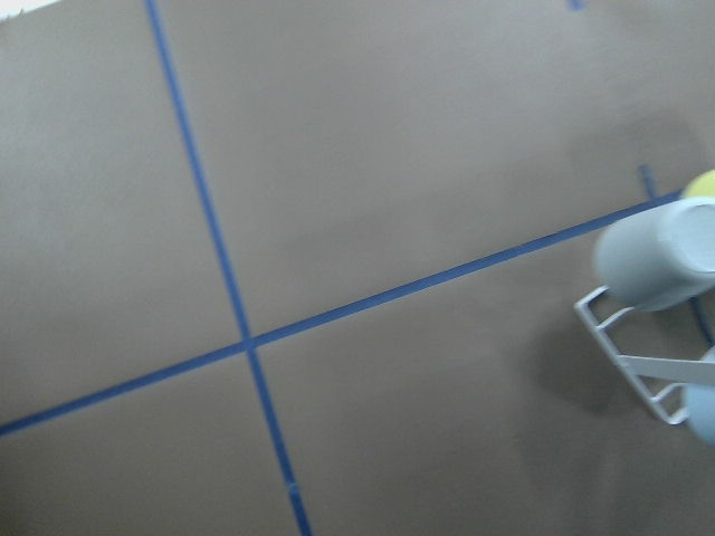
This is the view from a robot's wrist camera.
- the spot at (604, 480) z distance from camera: 18 in
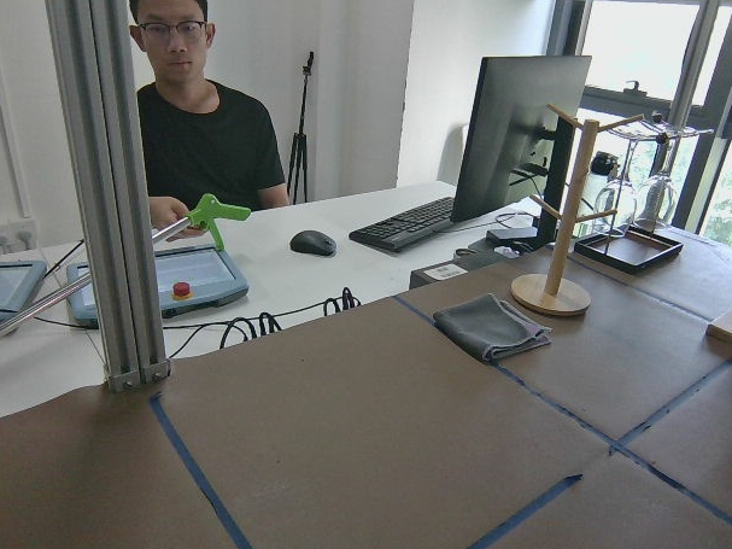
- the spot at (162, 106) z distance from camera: 57 in
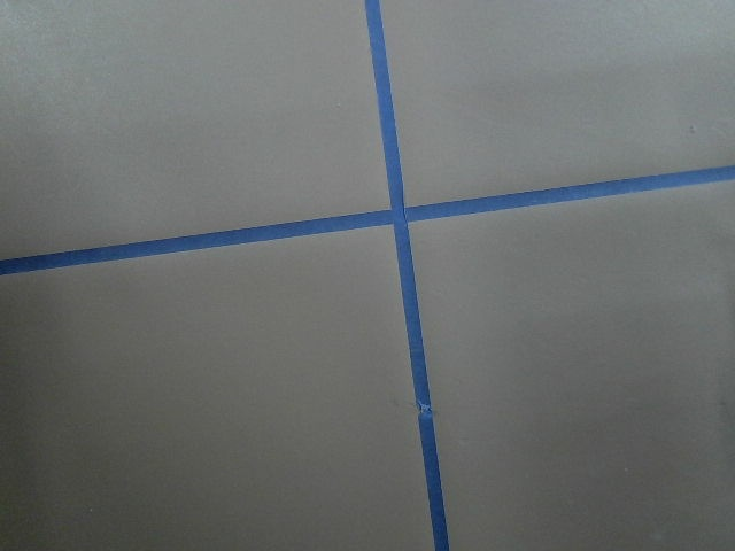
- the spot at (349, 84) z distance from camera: 14 in
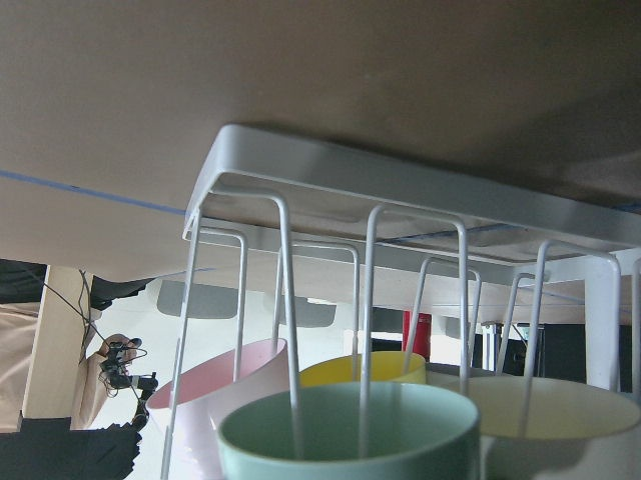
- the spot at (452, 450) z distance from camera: 4 in
